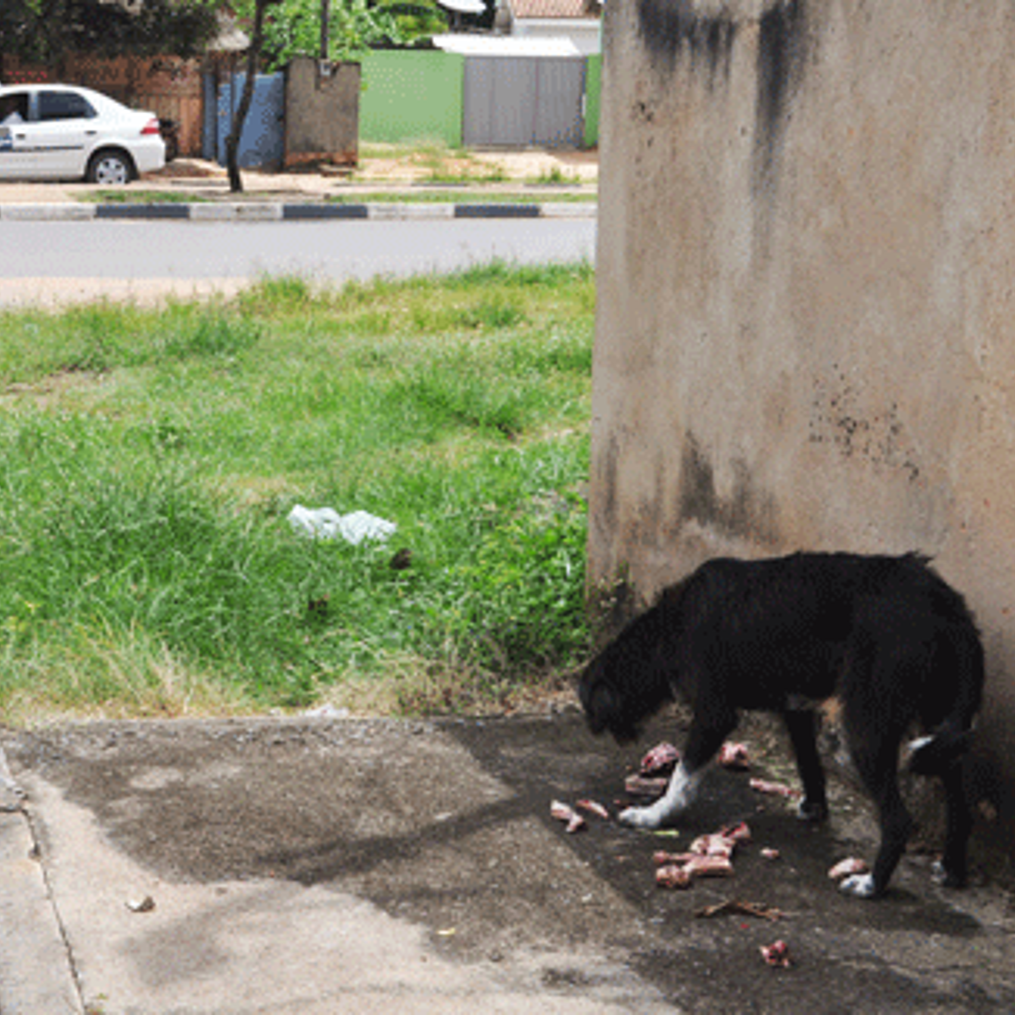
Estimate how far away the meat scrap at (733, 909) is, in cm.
315.9
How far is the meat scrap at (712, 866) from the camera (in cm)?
332.2
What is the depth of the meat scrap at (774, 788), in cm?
385.0
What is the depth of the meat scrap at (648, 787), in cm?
384.4
